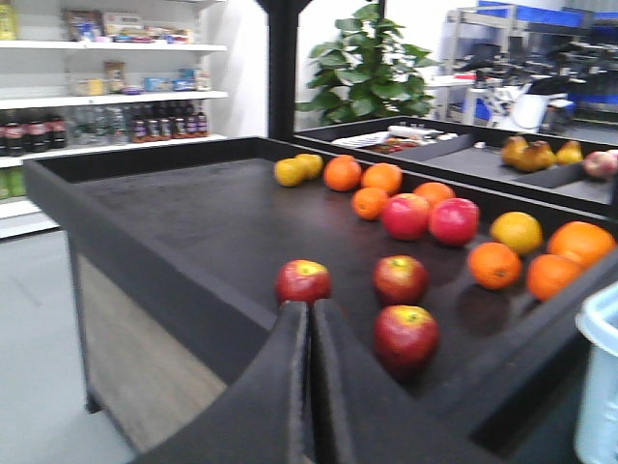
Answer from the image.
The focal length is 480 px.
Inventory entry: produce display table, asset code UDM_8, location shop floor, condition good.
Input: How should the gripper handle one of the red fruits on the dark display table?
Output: It should close slowly and apply only light pressure so that the fruit is not bruised.
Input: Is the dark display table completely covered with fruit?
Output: No, a large part of its surface is bare.
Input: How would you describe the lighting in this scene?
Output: Bright, with an overexposed background.
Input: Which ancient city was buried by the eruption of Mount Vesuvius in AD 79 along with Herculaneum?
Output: The city of Pompeii was buried by that eruption.
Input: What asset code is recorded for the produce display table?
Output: The recorded asset code is UDM_8.
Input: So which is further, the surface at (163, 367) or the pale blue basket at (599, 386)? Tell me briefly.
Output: The surface at (163, 367) is deeper.
